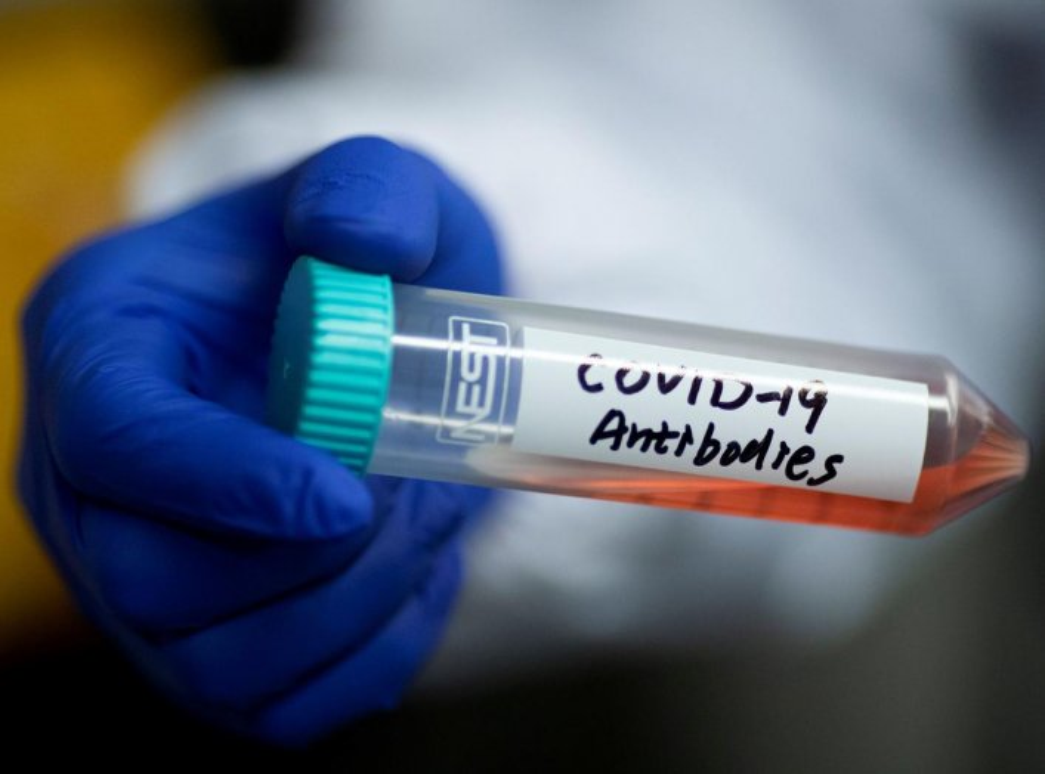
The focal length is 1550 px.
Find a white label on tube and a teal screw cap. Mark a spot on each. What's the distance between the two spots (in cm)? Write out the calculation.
White label on tube: pixel (719, 417), depth ~ 24.1 cm
Teal screw cap: pixel (331, 359), depth ~ 22.6 cm
Difference in the image plane ~ 5.9 cm
Depth difference = 24.1 - 22.6 = 1.5 cm
Distance = sqrt(difference in the image plane**2 + depth difference**2) = sqrt(5.9**2 + 1.5**2) = 6.1 cm
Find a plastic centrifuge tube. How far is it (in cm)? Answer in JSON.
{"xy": [630, 406], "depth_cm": 23.8}
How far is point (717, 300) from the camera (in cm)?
35.6
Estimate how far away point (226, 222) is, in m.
0.29
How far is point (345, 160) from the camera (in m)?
0.27
